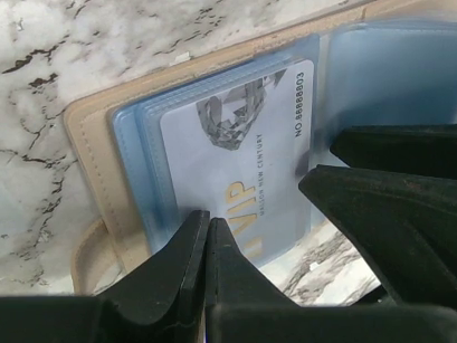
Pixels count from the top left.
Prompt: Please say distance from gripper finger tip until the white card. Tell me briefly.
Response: The gap is 31 millimeters.

